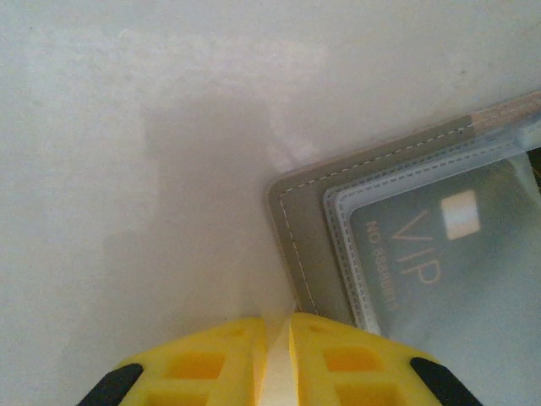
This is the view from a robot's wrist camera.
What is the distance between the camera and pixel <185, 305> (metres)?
about 0.081 m
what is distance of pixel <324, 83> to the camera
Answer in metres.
about 0.077 m
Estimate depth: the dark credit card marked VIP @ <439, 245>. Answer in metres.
about 0.084 m
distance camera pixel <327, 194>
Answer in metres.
about 0.079 m
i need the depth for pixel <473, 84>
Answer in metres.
about 0.084 m
